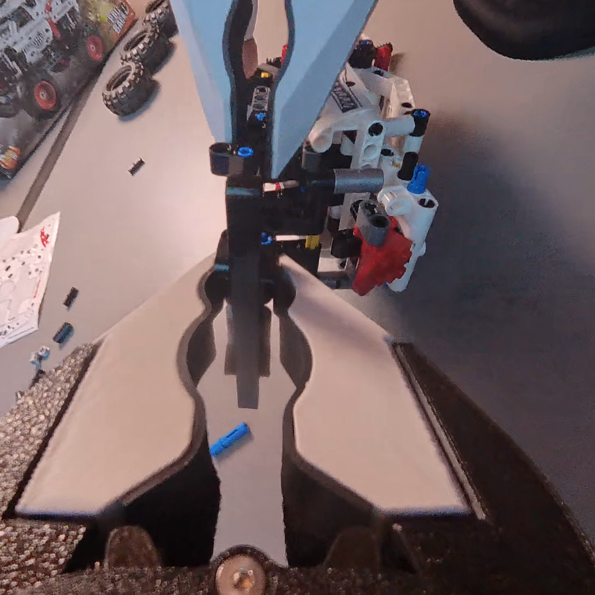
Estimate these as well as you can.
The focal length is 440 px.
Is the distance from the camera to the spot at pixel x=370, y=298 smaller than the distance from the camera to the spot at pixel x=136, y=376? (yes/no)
no

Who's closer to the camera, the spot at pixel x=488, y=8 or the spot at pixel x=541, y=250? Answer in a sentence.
It's the spot at pixel x=541, y=250.

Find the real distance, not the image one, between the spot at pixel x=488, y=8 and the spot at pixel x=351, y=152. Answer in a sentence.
My estimate is 6.3 inches.

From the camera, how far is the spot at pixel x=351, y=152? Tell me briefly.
Around 6.5 inches.

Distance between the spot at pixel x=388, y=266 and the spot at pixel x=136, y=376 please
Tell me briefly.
4.0 inches

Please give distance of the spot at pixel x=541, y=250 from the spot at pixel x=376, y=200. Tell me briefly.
Around 3.3 inches.

